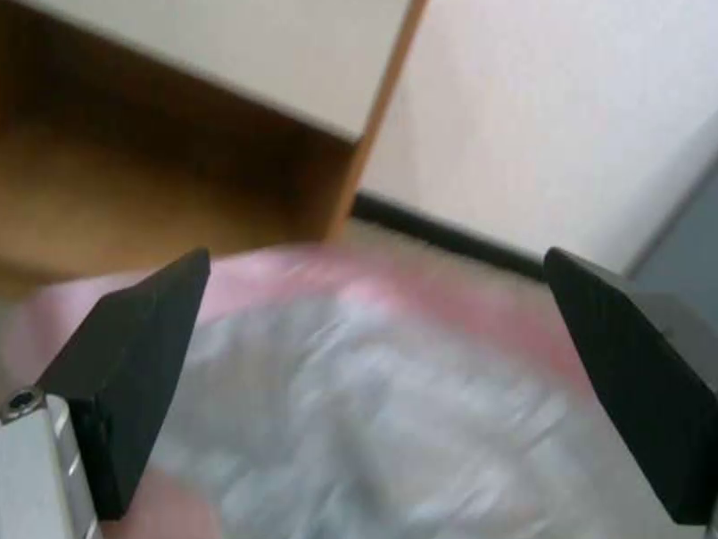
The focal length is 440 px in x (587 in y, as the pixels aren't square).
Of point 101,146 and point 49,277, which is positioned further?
point 101,146

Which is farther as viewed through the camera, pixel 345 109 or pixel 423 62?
pixel 423 62

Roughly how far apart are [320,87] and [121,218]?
30.5 cm

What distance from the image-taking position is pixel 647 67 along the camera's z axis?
0.81 meters

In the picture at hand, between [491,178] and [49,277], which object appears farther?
[491,178]

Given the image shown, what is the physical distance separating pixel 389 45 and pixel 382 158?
458mm

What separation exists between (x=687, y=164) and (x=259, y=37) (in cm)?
97.9

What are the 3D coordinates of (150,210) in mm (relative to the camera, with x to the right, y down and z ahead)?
(-272, -58, 551)

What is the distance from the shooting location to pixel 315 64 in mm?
370

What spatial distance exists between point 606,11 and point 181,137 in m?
0.72

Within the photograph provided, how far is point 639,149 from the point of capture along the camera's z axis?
2.983ft

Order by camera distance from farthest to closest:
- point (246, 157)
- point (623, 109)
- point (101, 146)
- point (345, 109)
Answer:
point (623, 109) > point (246, 157) > point (101, 146) > point (345, 109)

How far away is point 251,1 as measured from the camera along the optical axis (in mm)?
335

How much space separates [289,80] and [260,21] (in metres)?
0.04

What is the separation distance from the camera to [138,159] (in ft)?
1.95

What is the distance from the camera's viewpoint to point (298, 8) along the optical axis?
34.4 centimetres

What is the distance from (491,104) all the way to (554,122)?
0.14 m

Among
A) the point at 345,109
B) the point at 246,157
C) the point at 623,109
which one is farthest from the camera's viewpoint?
the point at 623,109

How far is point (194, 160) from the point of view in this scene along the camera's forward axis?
645mm

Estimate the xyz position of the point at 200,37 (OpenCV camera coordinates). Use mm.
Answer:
(-129, -141, 344)

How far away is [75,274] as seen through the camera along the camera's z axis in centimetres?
45.5

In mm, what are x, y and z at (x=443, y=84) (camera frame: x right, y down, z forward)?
(148, -244, 770)
